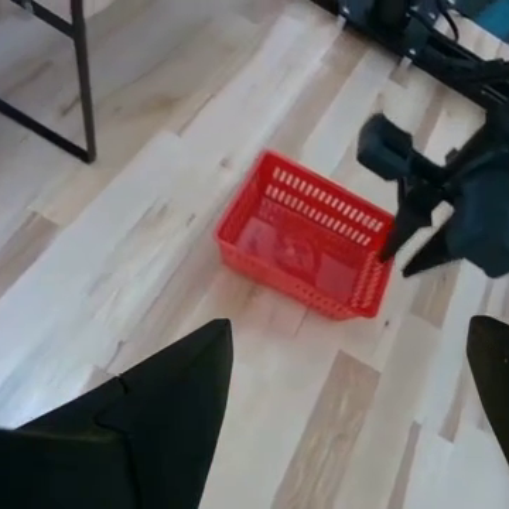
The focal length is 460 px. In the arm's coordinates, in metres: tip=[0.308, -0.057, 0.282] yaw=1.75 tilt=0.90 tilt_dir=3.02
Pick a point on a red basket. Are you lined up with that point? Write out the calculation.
Red basket: at (301, 233)
Spot straight below the gripper: (189, 455)
Offset right in the image ≈ 0.086 m
Offset up in the image ≈ 0.212 m
Image right, in the arm's axes = (cos(yaw), sin(yaw)) = (cos(1.75), sin(1.75)) = (-0.178, 0.984)
Image up, in the arm's axes = (-sin(yaw), cos(yaw)) = (-0.984, -0.178)
Move = offset right × image right + offset up × image up = 0.086 × (-0.178, 0.984) + 0.212 × (-0.984, -0.178) = (-0.224, 0.047) m
Goal = tip + move = (0.308, -0.057) + (-0.224, 0.047) = (0.084, -0.010) m
Length of the move = √((-0.224)² + 0.047²) = 0.229 m
Lined up (within 0.02 m)? 0.229 ≥ 0.02, so no
